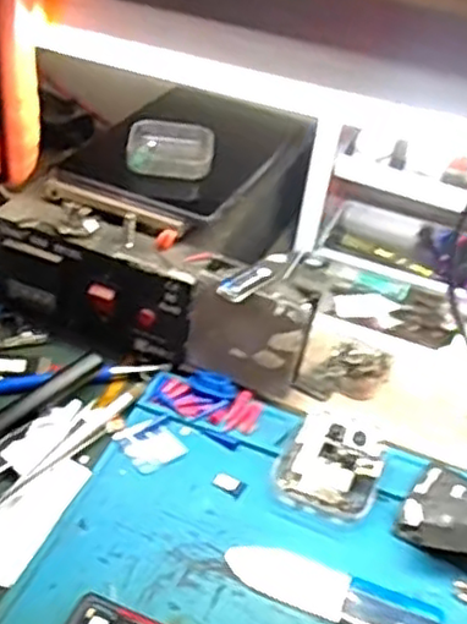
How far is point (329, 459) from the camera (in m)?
0.495
